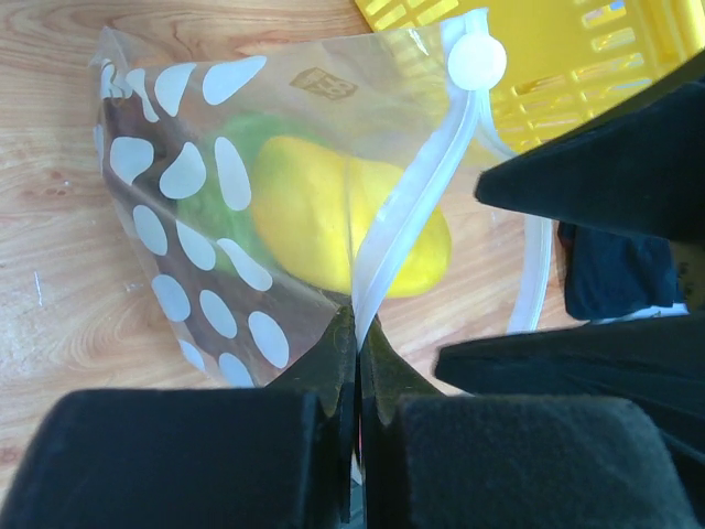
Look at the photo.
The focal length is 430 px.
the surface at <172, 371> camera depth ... 312 mm
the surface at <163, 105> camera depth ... 208 mm
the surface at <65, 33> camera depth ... 272 mm
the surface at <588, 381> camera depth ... 97 mm
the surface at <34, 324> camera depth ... 268 mm
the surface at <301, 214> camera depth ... 178 mm
